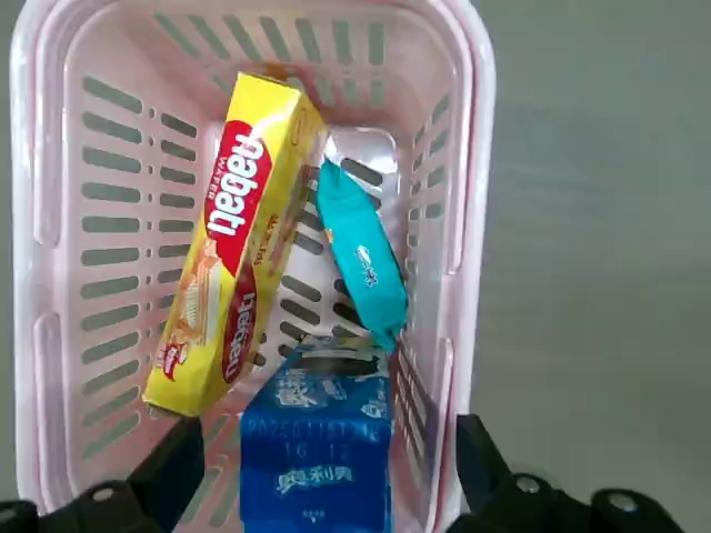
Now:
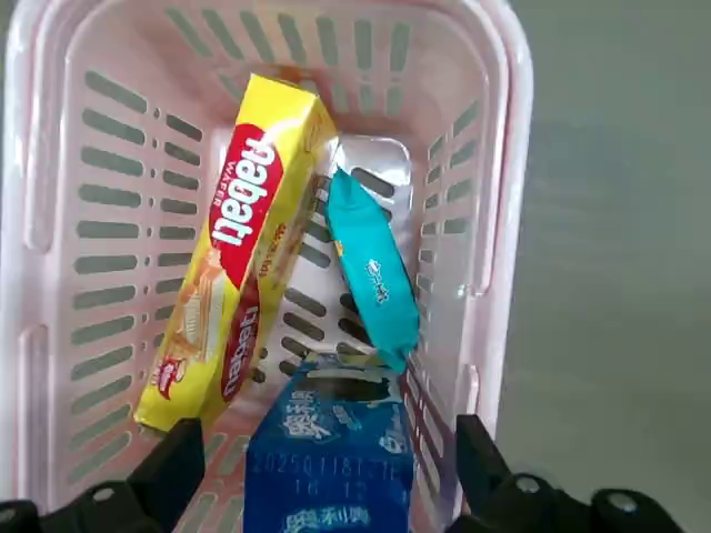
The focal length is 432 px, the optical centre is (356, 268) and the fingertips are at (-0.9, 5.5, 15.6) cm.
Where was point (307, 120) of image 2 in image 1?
[292, 115]
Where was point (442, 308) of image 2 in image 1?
[424, 288]
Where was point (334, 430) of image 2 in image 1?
[321, 400]
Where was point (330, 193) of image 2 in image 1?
[319, 184]
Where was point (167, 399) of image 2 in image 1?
[171, 380]
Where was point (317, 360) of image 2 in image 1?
[312, 342]
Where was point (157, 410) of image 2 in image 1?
[163, 391]
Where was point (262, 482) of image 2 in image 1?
[256, 445]
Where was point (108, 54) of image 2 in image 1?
[104, 60]
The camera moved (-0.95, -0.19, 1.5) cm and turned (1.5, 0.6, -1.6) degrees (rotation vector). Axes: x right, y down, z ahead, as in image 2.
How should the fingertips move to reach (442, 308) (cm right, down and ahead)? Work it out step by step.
Same point in image 1: (424, 288)
Lens distortion: small
Without the rotation = (424, 288) rotated by (-1.5, -0.6, 1.6) degrees = (419, 301)
Disparity in x = 419 − 442 = -23 px
Pixels from centre = 419 − 356 = 63 px
Depth = (focal length × move right − pixels from centre × move ahead) ÷ disparity = (432 × (-0.95) − 63 × 1.5) ÷ (-23) = (-410.4 − 94.5) ÷ (-23) = -504.9 ÷ (-23) = 22.0 cm
Right of the camera = (x − centre x) × depth ÷ focal length = (442 − 356) × 22.0 ÷ 432 = 4.4 cm
Down from the camera = (y − centre y) × depth ÷ focal length = (308 − 268) × 22.0 ÷ 432 = 2.0 cm
From the fingertips = (right, down, depth) − fingertips = (4.4, 2.0, 22.0) − (-0.9, 5.5, 15.6) = (5.3, -3.5, 6.4) cm
Between the fingers? no
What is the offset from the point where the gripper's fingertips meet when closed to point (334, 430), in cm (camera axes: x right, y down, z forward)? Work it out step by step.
Same point in image 1: (321, 400)
Lens distortion: small
Without the rotation = (321, 400) rotated by (-1.5, -0.6, 1.6) degrees = (312, 411)
Disparity in x = 312 − 334 = -22 px
Pixels from centre = 312 − 356 = -44 px
Depth = (focal length × move right − pixels from centre × move ahead) ÷ disparity = (432 × (-0.95) − (-44) × 1.5) ÷ (-22) = (-410.4 − (-66)) ÷ (-22) = -344.4 ÷ (-22) = 15.7 cm
Right of the camera = (x − centre x) × depth ÷ focal length = (334 − 356) × 15.7 ÷ 432 = -0.8 cm
Down from the camera = (y − centre y) × depth ÷ focal length = (430 − 268) × 15.7 ÷ 432 = 5.9 cm
From the fingertips = (right, down, depth) − fingertips = (-0.8, 5.9, 15.7) − (-0.9, 5.5, 15.6) = (0.1, 0.4, 0.1) cm
Between the fingers? yes
